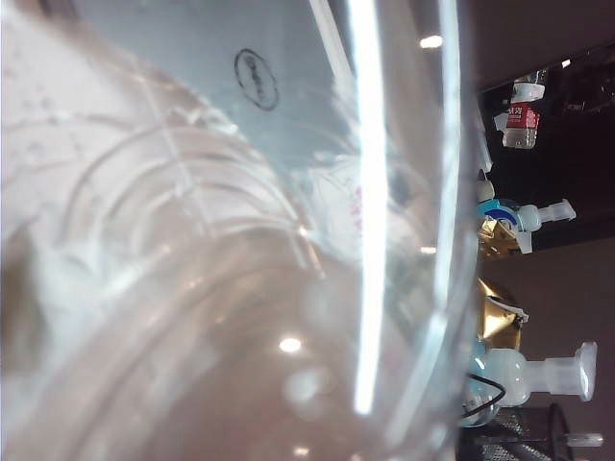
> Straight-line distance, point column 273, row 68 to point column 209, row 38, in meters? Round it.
Roughly 0.06 m in a straight line.
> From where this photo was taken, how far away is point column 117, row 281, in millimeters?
It's roughly 196 mm from the lens.
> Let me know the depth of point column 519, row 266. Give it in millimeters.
Estimated at 555 mm.
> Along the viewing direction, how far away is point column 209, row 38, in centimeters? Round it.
Estimated at 25 cm.
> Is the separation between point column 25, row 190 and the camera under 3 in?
nope
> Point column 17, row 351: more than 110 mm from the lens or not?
yep
